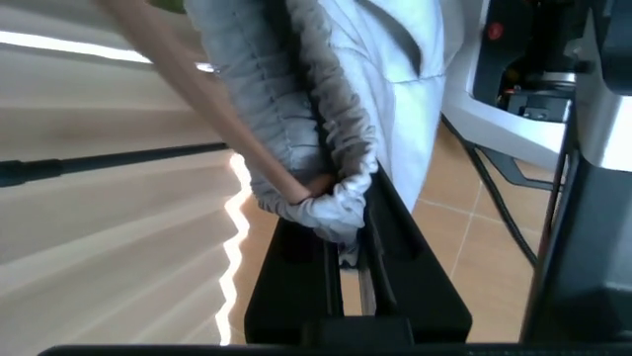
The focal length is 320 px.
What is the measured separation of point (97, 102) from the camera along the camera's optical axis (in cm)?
63.8

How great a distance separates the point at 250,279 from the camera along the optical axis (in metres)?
1.313

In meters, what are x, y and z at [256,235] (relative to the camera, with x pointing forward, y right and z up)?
(1.233, -0.220, -0.220)

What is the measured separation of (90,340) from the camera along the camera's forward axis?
0.701 metres

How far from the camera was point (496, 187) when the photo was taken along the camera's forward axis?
0.857 m

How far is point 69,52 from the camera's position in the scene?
1.920ft

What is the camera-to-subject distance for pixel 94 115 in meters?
0.631

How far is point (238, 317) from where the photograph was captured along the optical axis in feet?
4.542

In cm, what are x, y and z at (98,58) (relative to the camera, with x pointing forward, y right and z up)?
(63.5, -43.1, 24.0)

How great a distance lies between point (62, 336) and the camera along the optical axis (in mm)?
633

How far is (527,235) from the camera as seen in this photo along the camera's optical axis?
85.6 cm
